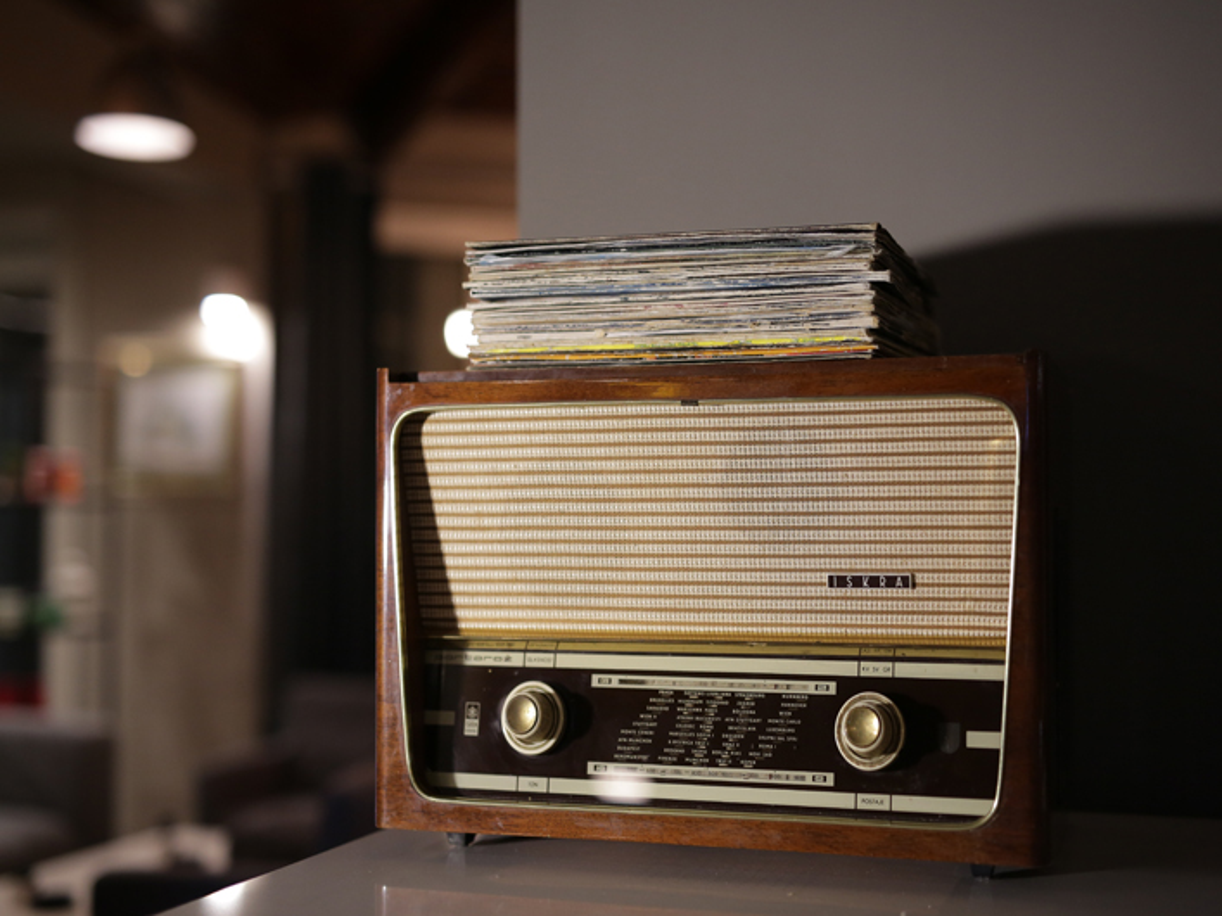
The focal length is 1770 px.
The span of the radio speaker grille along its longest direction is 373 mm.
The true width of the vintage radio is 405 mm.
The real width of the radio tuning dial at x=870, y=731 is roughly 44 mm.
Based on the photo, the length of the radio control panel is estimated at 350 mm.
